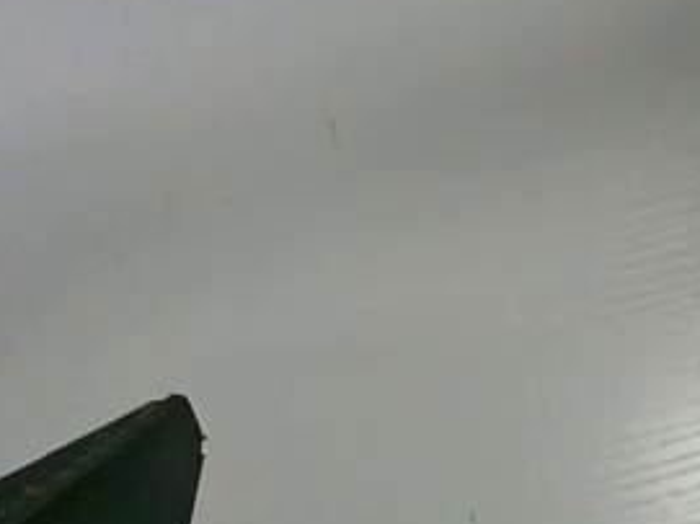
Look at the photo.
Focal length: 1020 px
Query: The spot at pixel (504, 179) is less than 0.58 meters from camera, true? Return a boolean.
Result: true
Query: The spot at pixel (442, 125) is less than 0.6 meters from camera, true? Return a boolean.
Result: true
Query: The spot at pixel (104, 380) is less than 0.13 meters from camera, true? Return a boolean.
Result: false
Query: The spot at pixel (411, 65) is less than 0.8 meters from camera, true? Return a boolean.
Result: true
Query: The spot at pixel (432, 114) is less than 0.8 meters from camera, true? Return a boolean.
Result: true
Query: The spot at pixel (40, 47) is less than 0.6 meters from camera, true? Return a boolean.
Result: true
